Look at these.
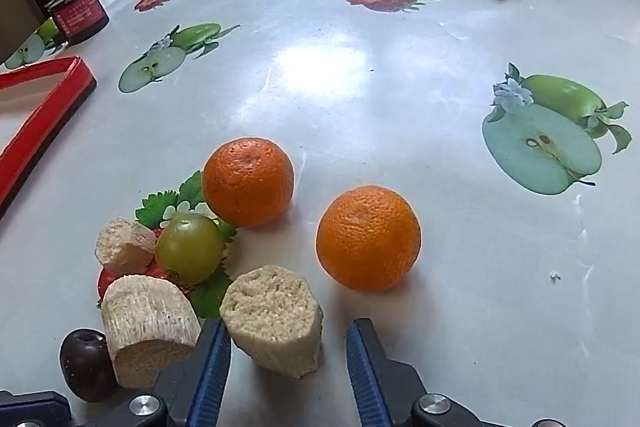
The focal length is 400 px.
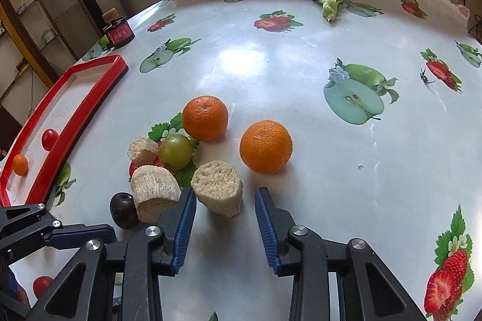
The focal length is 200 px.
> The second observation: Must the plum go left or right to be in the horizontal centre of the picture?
right
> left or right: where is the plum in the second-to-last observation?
left
